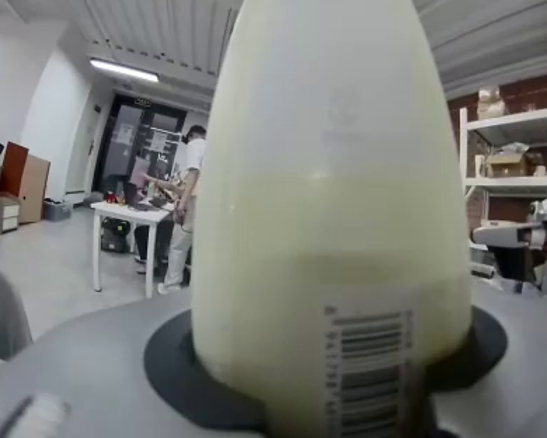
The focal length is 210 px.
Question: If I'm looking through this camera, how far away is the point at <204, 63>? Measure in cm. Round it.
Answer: about 285 cm

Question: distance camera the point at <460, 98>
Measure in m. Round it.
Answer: about 1.53 m

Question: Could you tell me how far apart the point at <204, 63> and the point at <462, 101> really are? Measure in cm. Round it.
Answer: about 377 cm

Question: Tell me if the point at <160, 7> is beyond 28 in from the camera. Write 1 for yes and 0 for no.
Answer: 1

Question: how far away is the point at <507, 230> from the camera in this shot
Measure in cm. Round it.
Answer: about 18 cm

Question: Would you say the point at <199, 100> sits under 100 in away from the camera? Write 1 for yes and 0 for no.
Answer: 0

